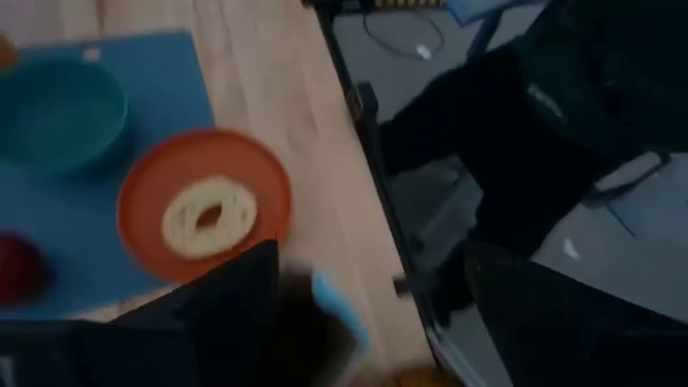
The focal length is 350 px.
Operator: How far do I shift left or right to line up with the red apple at (25, 273), in meters? Round it.
Robot: left 0.32
Operator: How far forward along the approach axis does the red apple at (25, 273) sit relative to the gripper's fingertips, in meters? Round it. Digits only.
Robot: 0.19
Operator: Up-down offset from the TCP line to the red apple at (25, 273), per the wrist camera, in meters? Round it.
Robot: down 0.13
